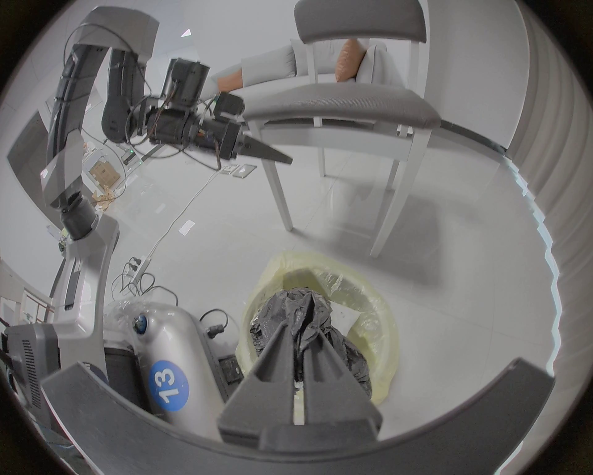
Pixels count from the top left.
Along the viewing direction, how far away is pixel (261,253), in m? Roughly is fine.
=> Somewhere near 0.60 m.
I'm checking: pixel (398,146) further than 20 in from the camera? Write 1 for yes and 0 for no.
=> 0
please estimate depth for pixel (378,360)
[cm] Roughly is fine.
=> The depth is 18 cm.
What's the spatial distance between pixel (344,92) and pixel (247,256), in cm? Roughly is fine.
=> Close to 57 cm.
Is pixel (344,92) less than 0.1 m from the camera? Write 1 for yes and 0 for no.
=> 0
